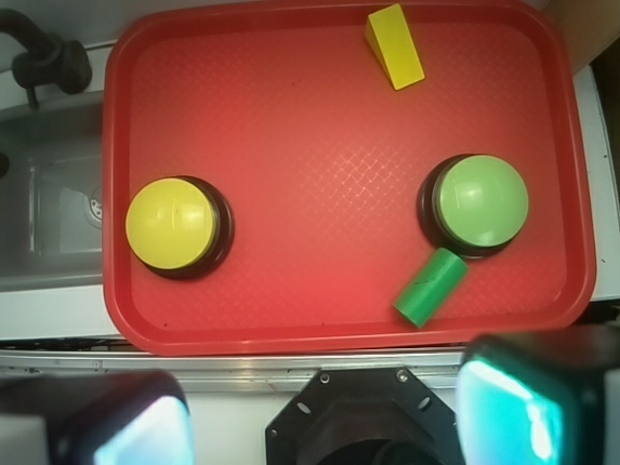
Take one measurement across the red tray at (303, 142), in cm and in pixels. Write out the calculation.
Physical size ≈ 41.3 cm
Edges: (103, 181), (585, 168)
Size in pixels = √((585 − 103)² + (181 − 168)²) = 482 px
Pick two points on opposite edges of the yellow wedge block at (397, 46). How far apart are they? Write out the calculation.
Physical size ≈ 3.5 cm
Edges: (375, 55), (413, 40)
Size in pixels = √((413 − 375)² + (55 − 40)²) = 41 px
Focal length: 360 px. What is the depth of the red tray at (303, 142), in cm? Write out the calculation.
Depth = focal length × physical size / size in pixels = 360 × 41.3 / 482 = 30.8 cm
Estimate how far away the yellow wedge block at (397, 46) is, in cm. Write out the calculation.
Depth = focal length × physical size / size in pixels = 360 × 3.5 / 41 = 30.7 cm
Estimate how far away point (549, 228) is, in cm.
30.4
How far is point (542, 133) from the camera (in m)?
0.31
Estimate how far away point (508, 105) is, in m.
0.31
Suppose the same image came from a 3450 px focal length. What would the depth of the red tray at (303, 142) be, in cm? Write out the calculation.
Depth = focal length × physical size / size in pixels = 3450 × 41.3 / 482 = 295.6 cm
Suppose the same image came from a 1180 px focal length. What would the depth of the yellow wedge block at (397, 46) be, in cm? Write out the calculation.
Depth = focal length × physical size / size in pixels = 1180 × 3.5 / 41 = 100.7 cm
